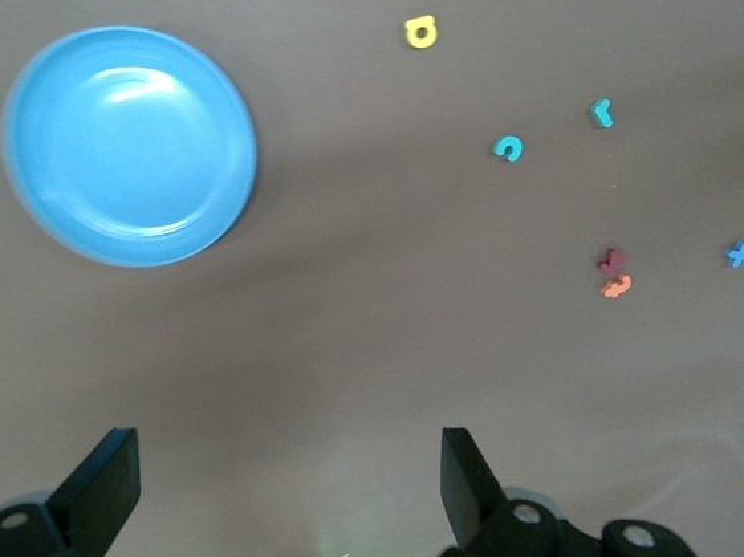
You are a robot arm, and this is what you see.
finger alignment to the blue plate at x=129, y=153 (cm) = left 16, up 12
the blue plate forward separation from the gripper tips along the approach axis (cm) = 28
